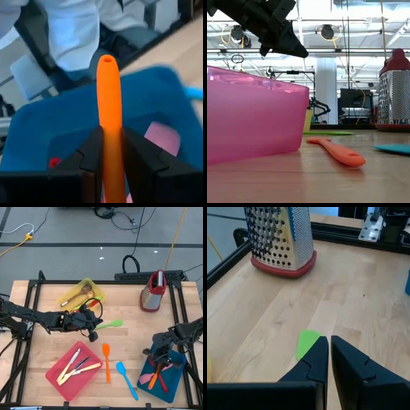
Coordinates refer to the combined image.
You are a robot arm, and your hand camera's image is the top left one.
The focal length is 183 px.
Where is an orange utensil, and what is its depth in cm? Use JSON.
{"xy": [109, 107], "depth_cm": 10.0}
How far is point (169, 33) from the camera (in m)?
0.309
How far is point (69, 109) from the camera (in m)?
0.219
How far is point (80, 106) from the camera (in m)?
0.217
